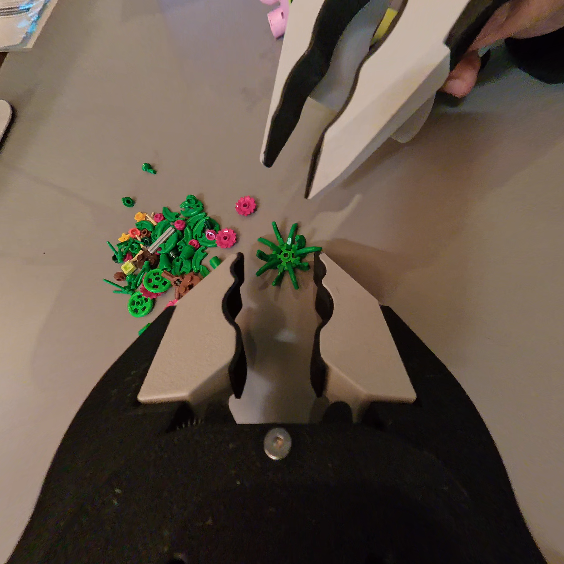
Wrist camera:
depth to pixel (194, 57) (centimeters): 22.1
pixel (54, 214) ↔ pixel (194, 57) distance (centimeters): 19.1
shallower of pixel (512, 517) and pixel (97, 104): pixel (512, 517)
pixel (183, 81) or pixel (448, 451) nearer camera: pixel (448, 451)
camera depth of pixel (54, 214) (centimeters): 20.6
